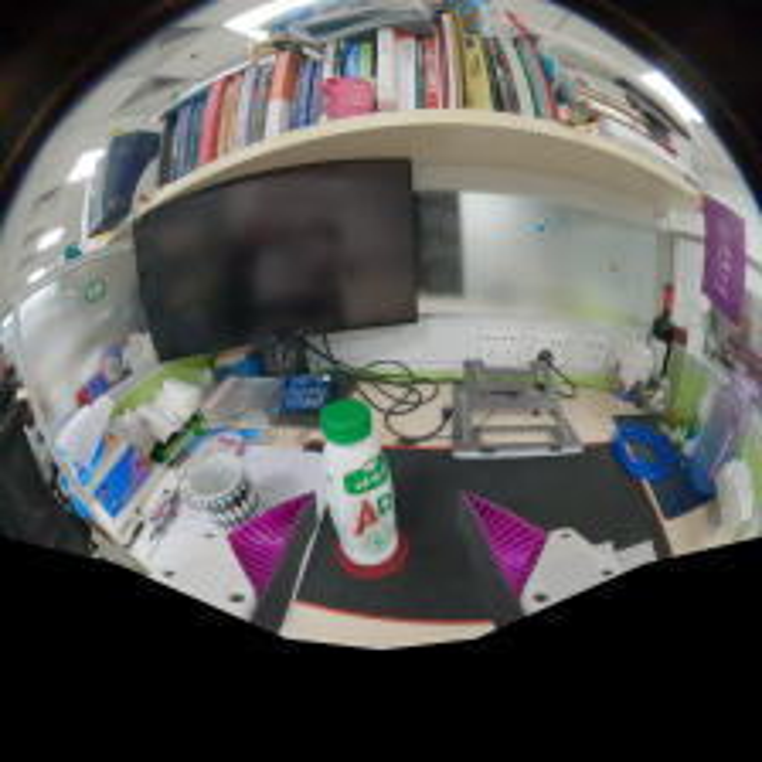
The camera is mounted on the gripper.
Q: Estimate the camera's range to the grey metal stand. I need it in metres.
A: 0.518
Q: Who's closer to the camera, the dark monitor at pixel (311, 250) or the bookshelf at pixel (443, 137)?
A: bookshelf
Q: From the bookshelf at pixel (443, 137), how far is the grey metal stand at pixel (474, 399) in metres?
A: 0.440
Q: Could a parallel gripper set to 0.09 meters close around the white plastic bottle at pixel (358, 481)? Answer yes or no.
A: Yes.
